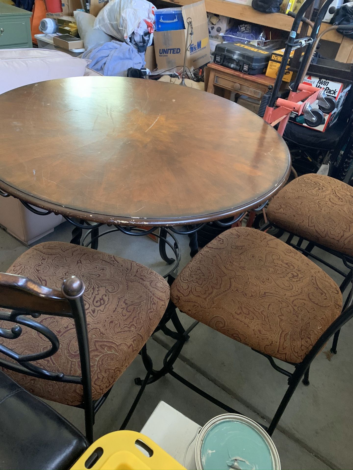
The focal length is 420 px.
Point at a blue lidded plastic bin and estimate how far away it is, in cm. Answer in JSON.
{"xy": [169, 19], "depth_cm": 311.2}
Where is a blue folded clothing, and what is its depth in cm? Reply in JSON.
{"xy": [114, 58], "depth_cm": 292.0}
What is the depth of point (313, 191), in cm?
191.4
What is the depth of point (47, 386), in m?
1.25
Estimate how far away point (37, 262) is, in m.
1.48
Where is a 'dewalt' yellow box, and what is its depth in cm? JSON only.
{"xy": [276, 65], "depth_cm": 251.0}
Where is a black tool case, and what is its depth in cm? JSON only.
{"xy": [242, 57], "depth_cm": 253.0}
